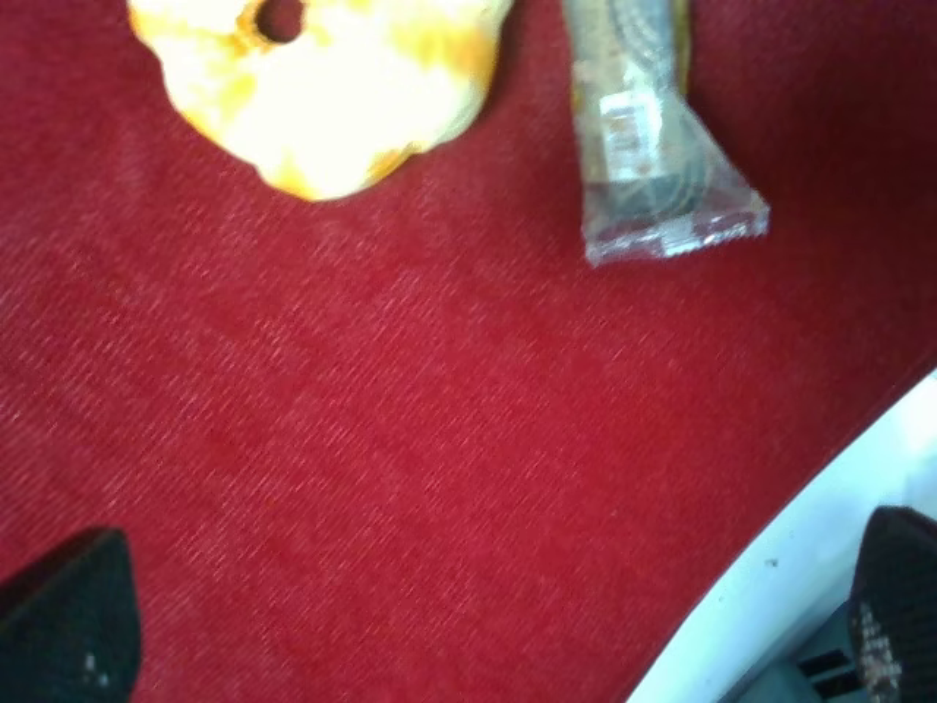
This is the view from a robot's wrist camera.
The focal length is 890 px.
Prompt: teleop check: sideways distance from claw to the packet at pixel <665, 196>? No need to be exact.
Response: 5cm right

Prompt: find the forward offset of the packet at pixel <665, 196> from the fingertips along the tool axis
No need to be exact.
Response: 16cm

